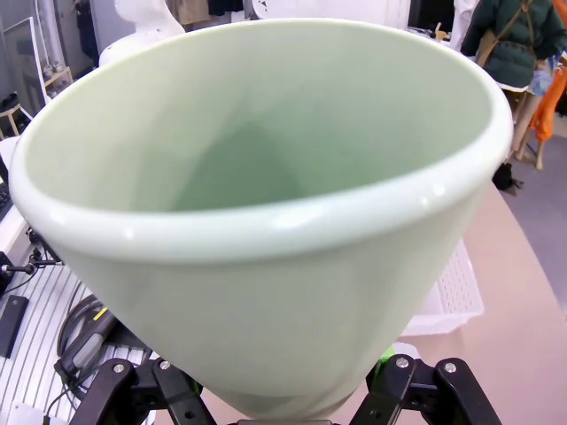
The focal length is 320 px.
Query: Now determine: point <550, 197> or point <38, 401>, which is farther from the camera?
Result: point <550, 197>
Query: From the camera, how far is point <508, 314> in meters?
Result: 0.38
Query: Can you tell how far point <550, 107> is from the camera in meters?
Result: 1.72
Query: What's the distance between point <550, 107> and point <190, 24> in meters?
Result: 3.65
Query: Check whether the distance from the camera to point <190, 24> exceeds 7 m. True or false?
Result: False.
